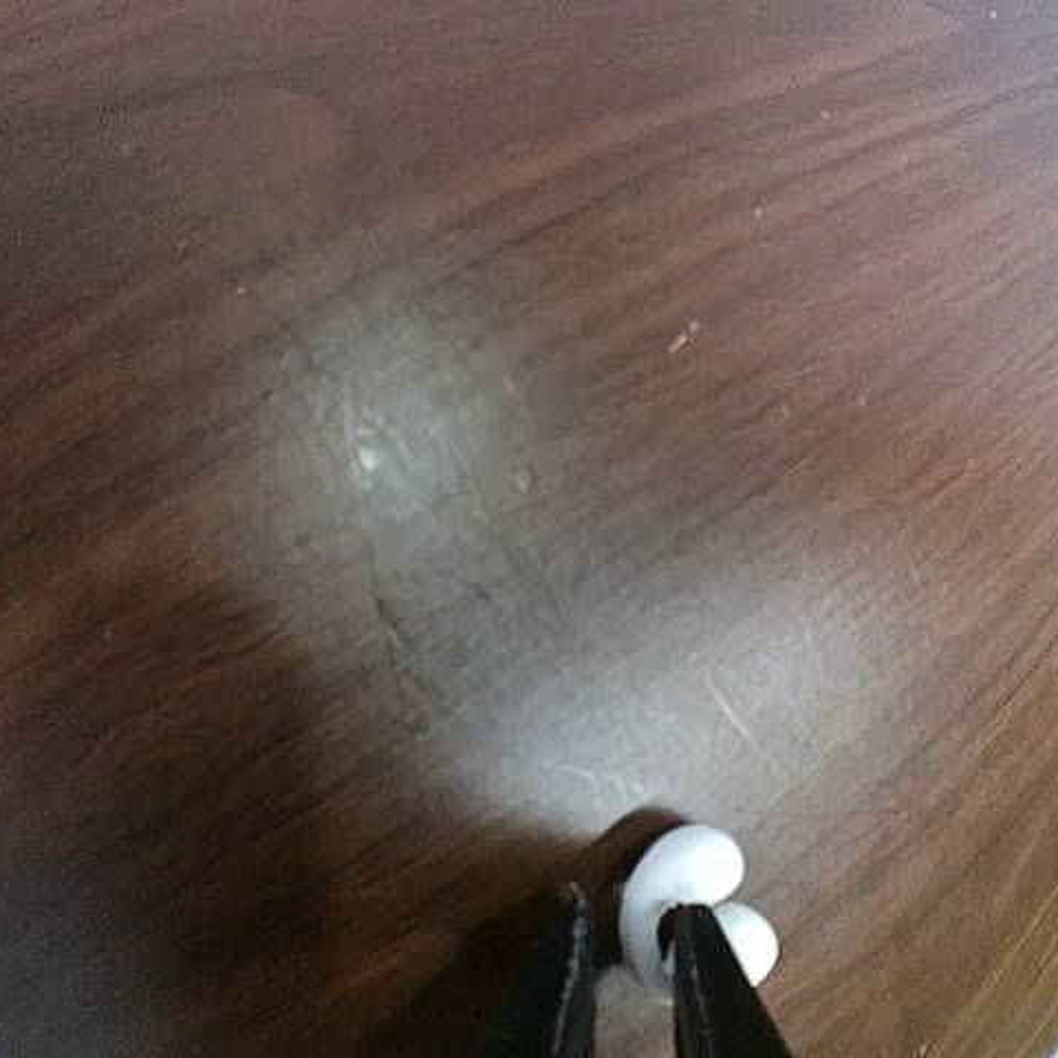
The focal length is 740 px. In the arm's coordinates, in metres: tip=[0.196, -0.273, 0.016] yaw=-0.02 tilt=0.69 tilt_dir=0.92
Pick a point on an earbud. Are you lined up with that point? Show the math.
Earbud: pixel (693, 865)
Going straight down, the gripper lands at: (626, 929)
Offset right in the image ~ 0.011 m
Offset up in the image ~ 0.008 m
Image right, in the arm's axes = (cos(yaw), sin(yaw)) = (cos(-0.02), sin(-0.02)) = (1.000, -0.020)
Image up, in the arm's axes = (-sin(yaw), cos(yaw)) = (0.020, 1.000)
Move = offset right * image right + offset up * image up = 0.011 * (1.000, -0.020) + 0.008 * (0.020, 1.000) = (0.011, 0.008) m
New position = tip + move = (0.196, -0.273) + (0.011, 0.008) = (0.207, -0.265) m
Distance to move = sqrt(0.011**2 + 0.008**2) = 0.014 m
Lined up (within 0.02 m)? 0.014 < 0.02, so yes
